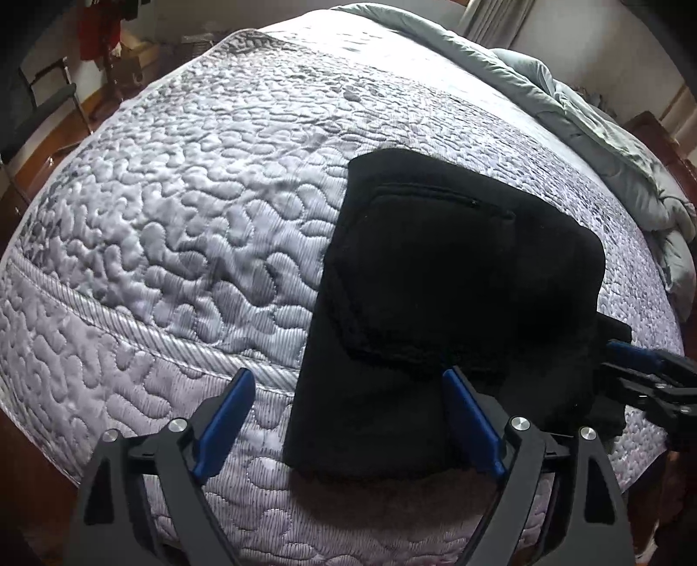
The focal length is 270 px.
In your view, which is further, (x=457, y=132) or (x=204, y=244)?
(x=457, y=132)

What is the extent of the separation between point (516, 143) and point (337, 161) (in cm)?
44.5

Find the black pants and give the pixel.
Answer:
(444, 278)

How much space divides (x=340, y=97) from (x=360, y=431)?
0.368 meters

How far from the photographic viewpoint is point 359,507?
0.372ft

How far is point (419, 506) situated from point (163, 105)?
49.1 centimetres

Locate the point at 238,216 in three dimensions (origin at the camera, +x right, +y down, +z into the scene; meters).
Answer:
(-0.076, -0.055, 0.169)

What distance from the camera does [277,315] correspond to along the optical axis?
158mm

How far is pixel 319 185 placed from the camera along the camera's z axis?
197mm

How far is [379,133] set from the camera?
25.3 centimetres

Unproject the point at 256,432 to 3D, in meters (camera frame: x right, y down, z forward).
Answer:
(-0.050, 0.074, 0.125)

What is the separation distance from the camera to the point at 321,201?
7.54 inches

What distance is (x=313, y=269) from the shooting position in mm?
170

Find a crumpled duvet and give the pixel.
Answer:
[600, 130]

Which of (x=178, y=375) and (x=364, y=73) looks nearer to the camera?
(x=178, y=375)

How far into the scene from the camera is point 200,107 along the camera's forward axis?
0.228m

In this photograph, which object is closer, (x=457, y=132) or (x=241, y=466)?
(x=241, y=466)

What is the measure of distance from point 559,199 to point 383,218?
0.410 meters

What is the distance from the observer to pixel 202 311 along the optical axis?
0.146 metres
